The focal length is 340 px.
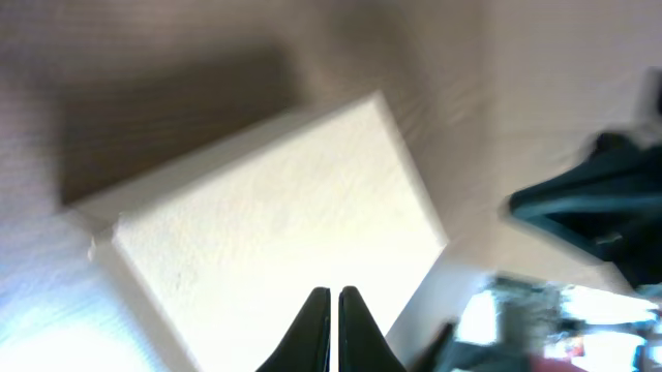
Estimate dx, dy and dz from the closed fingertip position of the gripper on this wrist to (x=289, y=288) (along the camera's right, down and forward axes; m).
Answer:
(-0.024, 0.023, 0.091)

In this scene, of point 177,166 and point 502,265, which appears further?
point 502,265

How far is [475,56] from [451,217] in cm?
33.7

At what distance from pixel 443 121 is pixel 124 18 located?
0.490 meters

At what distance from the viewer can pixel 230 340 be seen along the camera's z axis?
0.159 m

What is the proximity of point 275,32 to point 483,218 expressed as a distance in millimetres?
660

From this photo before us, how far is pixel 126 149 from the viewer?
0.705 feet

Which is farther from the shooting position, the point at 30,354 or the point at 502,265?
the point at 502,265

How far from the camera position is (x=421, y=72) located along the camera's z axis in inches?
20.13

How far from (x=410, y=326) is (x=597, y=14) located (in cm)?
70.3

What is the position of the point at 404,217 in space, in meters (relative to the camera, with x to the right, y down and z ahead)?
(0.057, 0.025, 0.268)

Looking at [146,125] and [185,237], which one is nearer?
[185,237]

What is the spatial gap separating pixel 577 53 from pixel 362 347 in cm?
87.0

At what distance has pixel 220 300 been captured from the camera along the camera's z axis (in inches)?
6.13

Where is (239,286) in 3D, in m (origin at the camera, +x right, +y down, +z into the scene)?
(-0.046, 0.049, 0.163)

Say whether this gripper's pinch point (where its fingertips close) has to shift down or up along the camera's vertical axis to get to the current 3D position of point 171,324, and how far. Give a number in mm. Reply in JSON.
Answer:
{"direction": "down", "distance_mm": 24}

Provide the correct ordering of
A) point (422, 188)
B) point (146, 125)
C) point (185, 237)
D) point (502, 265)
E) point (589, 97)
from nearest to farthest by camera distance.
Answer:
point (185, 237), point (146, 125), point (422, 188), point (589, 97), point (502, 265)

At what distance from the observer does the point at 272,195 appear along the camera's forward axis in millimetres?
179

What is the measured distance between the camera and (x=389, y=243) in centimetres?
25.3

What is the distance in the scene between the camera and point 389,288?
250mm

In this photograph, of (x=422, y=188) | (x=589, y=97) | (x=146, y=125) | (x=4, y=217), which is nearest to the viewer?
(x=4, y=217)

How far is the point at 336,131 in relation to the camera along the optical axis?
0.219m

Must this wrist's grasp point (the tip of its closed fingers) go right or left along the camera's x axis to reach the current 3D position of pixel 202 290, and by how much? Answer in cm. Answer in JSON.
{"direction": "left", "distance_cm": 5.8}

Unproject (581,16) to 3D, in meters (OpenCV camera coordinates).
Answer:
(0.503, -0.346, 0.672)

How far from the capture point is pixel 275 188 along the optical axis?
7.11 inches

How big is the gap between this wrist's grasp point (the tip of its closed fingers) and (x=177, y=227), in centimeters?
8.1

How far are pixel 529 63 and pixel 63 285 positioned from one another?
0.886 metres
